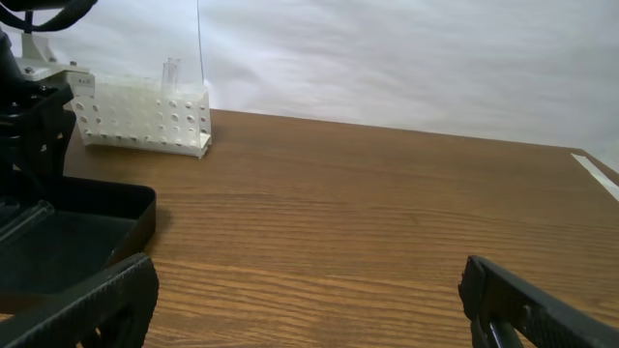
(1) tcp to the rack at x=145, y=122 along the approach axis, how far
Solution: about 35.7 cm
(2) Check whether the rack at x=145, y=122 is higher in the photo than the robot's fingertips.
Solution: yes
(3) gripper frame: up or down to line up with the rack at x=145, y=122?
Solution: down
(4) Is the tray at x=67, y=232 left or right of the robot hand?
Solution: left
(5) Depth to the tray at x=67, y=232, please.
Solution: about 32.3 cm
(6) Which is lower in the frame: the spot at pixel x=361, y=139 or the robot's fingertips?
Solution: the robot's fingertips
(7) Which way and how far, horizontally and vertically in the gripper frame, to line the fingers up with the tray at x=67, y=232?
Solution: 25.1 cm to the left and 13.0 cm down
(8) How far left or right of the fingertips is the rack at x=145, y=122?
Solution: 23.9 cm to the left
